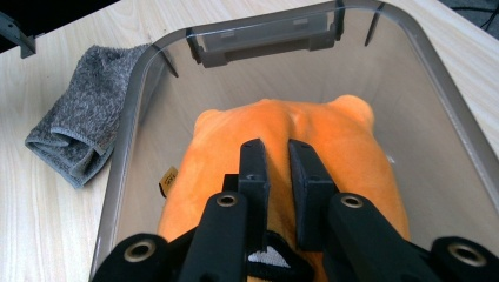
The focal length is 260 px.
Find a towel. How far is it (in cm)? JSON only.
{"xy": [81, 113], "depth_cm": 24.3}
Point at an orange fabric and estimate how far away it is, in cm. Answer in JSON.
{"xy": [331, 126], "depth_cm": 10.9}
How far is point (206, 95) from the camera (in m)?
0.195
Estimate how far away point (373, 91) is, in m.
0.177
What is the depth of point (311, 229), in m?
0.074
